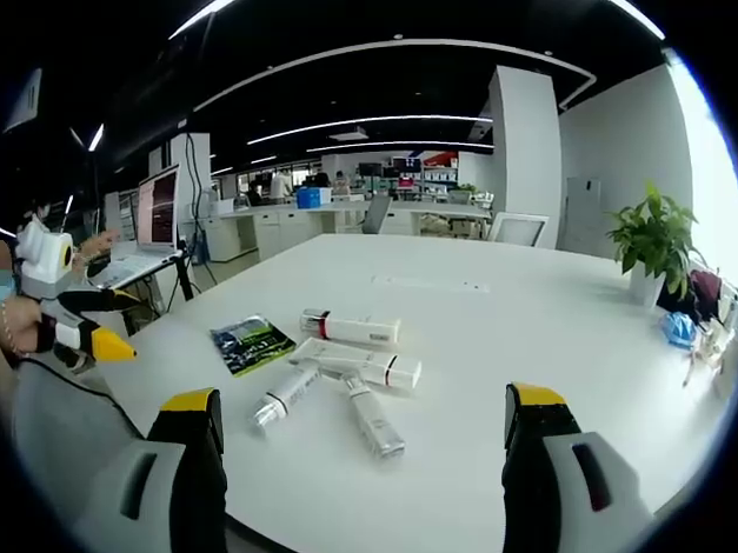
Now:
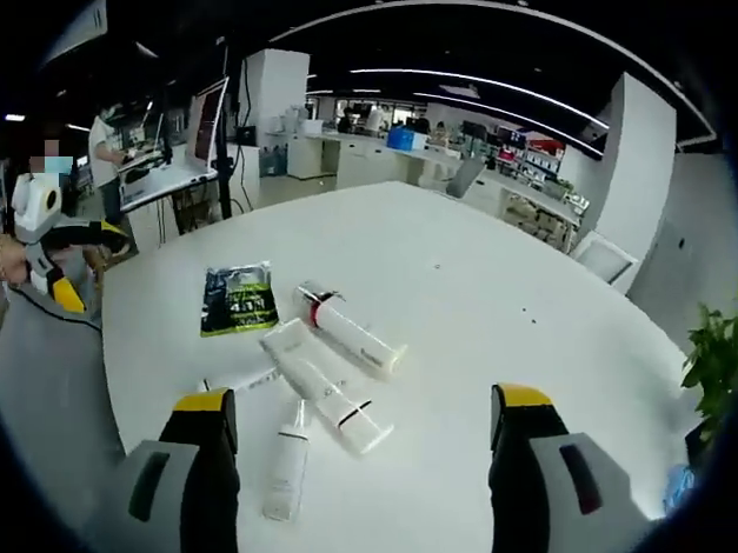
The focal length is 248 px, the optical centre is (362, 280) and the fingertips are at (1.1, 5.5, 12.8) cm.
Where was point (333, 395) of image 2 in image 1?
[369, 366]
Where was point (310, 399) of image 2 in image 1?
[353, 376]
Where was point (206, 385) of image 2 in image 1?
[271, 395]
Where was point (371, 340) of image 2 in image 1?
[373, 327]
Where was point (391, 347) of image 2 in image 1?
[390, 325]
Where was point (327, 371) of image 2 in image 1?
[354, 357]
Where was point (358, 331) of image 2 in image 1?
[361, 325]
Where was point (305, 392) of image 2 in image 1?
[347, 375]
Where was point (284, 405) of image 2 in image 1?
[336, 391]
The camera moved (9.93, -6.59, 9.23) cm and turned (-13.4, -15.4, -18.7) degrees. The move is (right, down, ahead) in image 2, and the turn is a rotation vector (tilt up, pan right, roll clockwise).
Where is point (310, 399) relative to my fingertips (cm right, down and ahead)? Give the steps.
In image 1: (353, 376)
Lens distortion: small
Without the rotation = (353, 376) rotated by (13.4, 15.4, 18.7) degrees = (398, 318)
Parallax in x = 398 − 310 = 88 px
Pixels from centre = 398 − 362 = 36 px
Depth = (focal length × move right − pixels from centre × move ahead) ÷ parallax = (248 × 9.93 − 36 × 9.23) ÷ 88 = (2462.64 − 332.28) ÷ 88 = 2130.36 ÷ 88 = 24.2 cm
Right of the camera ≈ -5.6 cm
Down from the camera ≈ 12.8 cm
Offset = (right, down, depth) − fingertips = (-5.6, 12.8, 24.2) − (1.1, 5.5, 12.8) = (-6.7, 7.3, 11.4) cm
Is that point where the fingertips would close? no
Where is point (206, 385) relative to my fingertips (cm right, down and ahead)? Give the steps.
In image 1: (271, 395)
Lens distortion: too large to triangulate
Depth by eye ≈ 19.8 cm
Right of the camera ≈ -15.7 cm
Down from the camera ≈ 10.6 cm
Offset = (right, down, depth) − fingertips = (-15.7, 10.6, 19.8) − (1.1, 5.5, 12.8) = (-16.8, 5.1, 7.0) cm
Is that point where the fingertips would close? no
